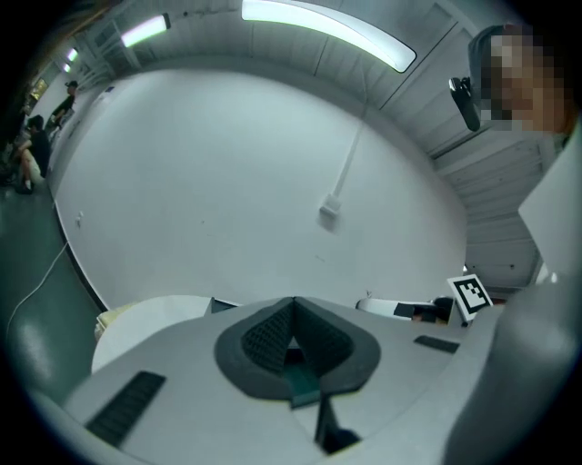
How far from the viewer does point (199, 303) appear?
358 mm

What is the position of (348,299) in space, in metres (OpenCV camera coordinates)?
(0.297, 0.364, 0.658)

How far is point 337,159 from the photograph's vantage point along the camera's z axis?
0.757 m

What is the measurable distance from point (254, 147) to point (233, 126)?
22.1 cm

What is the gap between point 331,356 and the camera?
2.47 inches

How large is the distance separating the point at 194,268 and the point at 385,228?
1.066 meters

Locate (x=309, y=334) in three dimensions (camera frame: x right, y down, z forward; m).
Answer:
(0.012, 0.074, 0.084)

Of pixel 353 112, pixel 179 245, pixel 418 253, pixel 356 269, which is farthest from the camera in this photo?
pixel 353 112

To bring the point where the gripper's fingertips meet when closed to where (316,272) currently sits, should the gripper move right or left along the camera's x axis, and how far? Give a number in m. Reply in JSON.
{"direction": "right", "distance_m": 0.109}

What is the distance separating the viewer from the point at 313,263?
0.651 meters

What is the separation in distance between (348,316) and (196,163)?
0.876 metres

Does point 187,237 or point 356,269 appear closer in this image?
point 187,237

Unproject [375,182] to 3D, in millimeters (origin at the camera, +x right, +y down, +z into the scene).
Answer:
(534, -319, 789)

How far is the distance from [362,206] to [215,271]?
2.756ft

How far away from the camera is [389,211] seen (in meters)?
0.780

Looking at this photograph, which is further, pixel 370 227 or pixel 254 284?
pixel 370 227

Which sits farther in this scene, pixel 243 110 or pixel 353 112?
pixel 353 112

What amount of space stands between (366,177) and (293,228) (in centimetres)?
58.4

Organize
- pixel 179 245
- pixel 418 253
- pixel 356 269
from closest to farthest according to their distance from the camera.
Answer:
pixel 179 245, pixel 356 269, pixel 418 253

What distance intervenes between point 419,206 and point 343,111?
38.20 inches

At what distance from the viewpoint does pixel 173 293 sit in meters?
0.513

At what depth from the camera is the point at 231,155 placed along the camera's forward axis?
2.118ft

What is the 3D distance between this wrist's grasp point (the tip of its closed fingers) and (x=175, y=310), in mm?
383

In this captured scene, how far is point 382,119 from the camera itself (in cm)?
94.0

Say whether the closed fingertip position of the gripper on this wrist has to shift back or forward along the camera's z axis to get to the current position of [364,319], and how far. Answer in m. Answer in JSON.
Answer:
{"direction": "back", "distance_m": 0.039}

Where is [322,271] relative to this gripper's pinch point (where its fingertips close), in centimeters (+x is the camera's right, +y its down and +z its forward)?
(13.7, 14.4, 54.4)

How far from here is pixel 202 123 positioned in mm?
638
